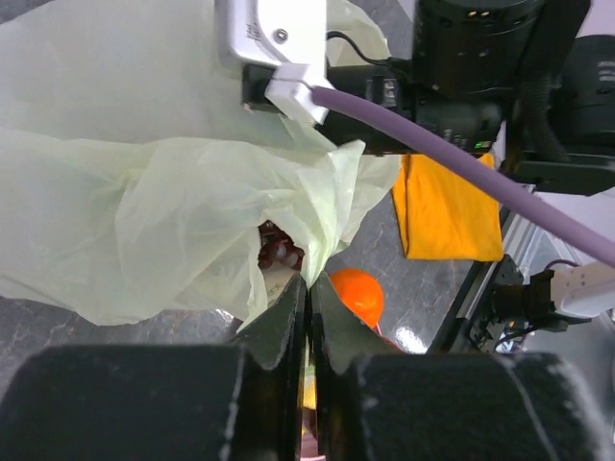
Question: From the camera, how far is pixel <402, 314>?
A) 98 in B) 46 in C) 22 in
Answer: C

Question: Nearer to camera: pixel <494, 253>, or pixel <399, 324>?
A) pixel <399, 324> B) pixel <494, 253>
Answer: A

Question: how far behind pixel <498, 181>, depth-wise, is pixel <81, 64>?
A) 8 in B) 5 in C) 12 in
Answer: A

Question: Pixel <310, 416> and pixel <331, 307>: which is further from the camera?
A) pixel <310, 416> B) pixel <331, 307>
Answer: A

